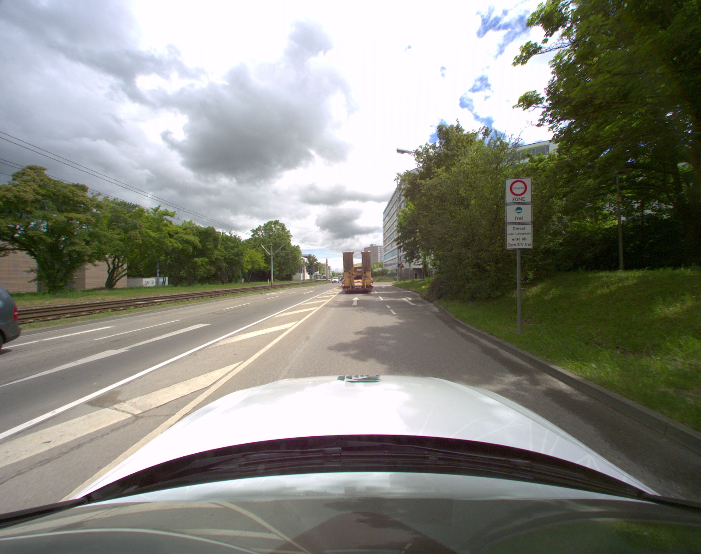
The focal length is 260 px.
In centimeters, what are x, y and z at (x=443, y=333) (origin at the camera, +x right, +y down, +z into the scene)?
(229, 150, 684)

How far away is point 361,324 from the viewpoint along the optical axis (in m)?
8.05

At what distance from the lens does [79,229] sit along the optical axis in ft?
57.7

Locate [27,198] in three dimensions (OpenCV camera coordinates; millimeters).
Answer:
(-19019, -4424, 15231)

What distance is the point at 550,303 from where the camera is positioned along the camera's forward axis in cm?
807

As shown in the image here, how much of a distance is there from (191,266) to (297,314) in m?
29.6

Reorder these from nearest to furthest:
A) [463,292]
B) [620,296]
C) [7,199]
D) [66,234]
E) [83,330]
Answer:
1. [620,296]
2. [83,330]
3. [463,292]
4. [7,199]
5. [66,234]

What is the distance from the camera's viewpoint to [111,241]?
20046 millimetres

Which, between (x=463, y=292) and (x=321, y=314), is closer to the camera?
(x=321, y=314)

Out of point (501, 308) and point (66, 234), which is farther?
point (66, 234)

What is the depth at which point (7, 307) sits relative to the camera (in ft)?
18.4

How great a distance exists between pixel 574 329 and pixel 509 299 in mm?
3829

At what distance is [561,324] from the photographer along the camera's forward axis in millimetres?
6366

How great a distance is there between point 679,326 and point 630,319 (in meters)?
0.83

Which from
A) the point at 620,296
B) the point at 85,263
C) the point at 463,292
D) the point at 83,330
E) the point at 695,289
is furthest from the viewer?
the point at 85,263

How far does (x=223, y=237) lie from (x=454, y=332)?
39.8 m

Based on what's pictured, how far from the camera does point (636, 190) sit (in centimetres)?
1633

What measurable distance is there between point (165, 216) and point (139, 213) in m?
3.21

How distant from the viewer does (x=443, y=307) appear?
10813 millimetres

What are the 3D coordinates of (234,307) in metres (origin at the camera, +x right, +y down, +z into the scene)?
(-6.19, 1.60, 13.45)

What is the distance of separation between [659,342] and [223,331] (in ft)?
29.9

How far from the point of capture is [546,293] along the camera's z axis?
29.2 feet
